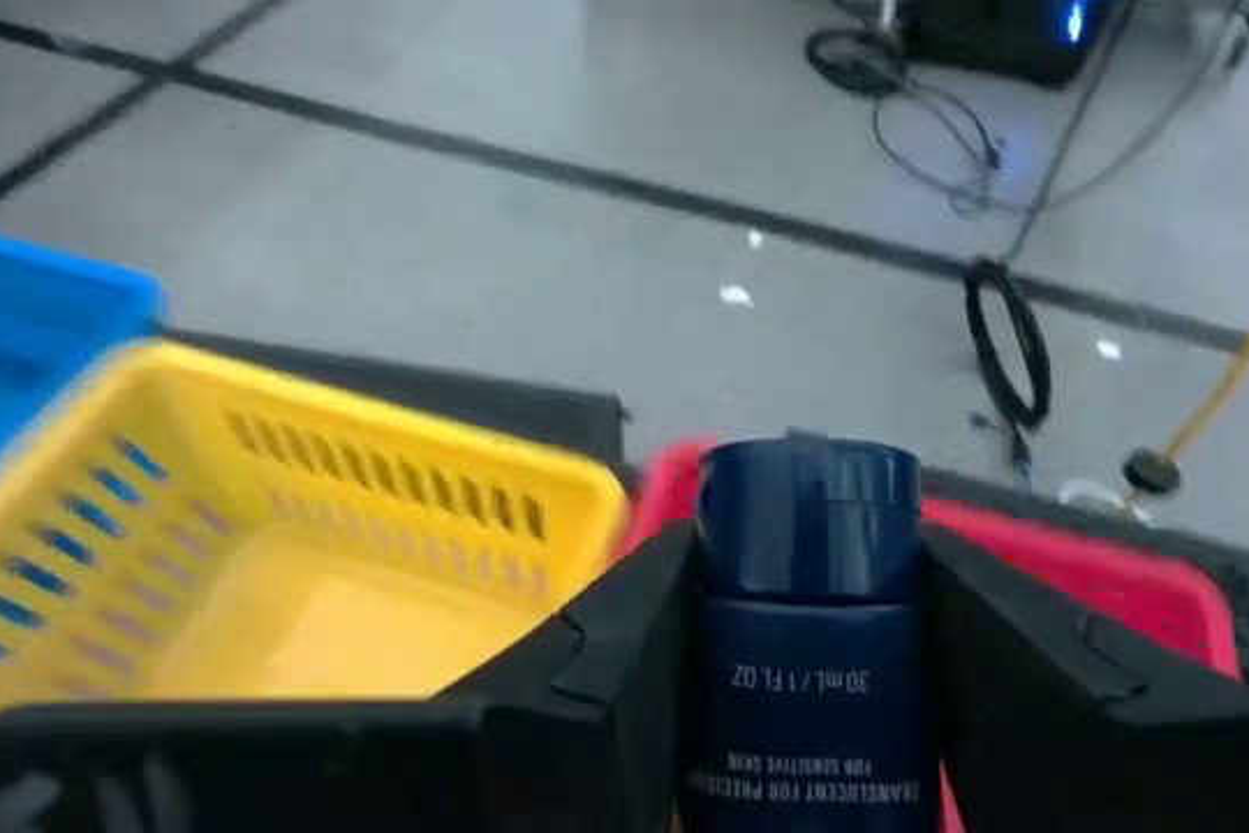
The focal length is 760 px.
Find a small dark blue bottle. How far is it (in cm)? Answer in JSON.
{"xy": [806, 716], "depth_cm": 8.1}
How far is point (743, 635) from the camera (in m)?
0.08
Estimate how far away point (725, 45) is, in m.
1.84
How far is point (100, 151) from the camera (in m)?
1.43
